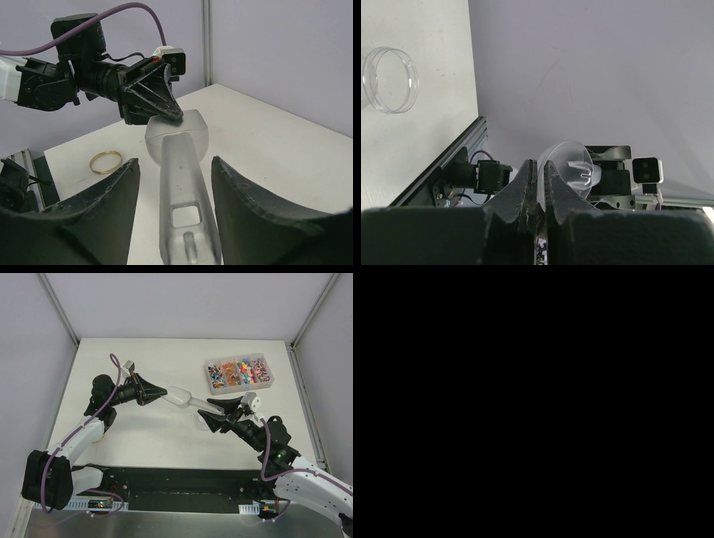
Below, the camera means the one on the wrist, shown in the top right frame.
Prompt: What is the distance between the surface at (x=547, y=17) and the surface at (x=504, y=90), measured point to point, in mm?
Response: ~274 mm.

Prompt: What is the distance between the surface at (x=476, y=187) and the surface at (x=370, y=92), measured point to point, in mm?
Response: ~305 mm.

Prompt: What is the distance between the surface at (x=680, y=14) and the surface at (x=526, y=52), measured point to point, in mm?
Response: ~467 mm.

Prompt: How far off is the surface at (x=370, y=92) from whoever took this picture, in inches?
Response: ~13.6 in.

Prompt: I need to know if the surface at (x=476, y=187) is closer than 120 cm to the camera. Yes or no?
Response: Yes.

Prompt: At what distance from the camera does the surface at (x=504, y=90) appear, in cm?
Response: ~84.2 cm.

